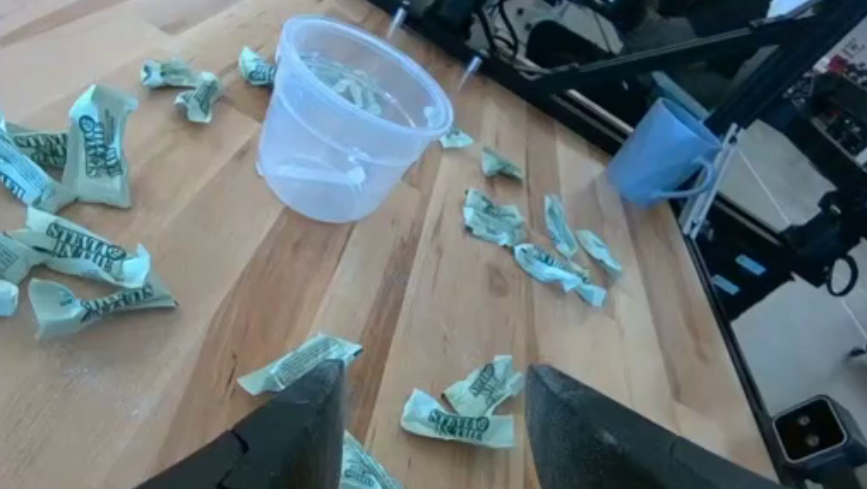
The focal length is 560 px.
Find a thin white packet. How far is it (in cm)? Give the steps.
Position in the image: (77, 254)
Edges: (20, 229), (145, 275)
Size in the image = √((145 - 20)² + (275 - 229)²) = 133 px
Actual size ≈ 5.3 cm
Distance = focal length · actual size / size in the image = 560 · 5.3 / 133 = 22.3 cm
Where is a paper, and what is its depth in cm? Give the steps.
Position in the image: (292, 362)
Edges: (241, 384), (350, 343)
Size in the image = √((350 - 241)² + (384 - 343)²) = 116 px
Actual size ≈ 5.8 cm
Distance = focal length · actual size / size in the image = 560 · 5.8 / 116 = 28.0 cm
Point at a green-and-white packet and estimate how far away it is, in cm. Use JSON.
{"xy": [372, 488], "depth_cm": 22.3}
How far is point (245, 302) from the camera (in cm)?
27.6
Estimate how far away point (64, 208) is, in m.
0.26
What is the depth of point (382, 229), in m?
0.37
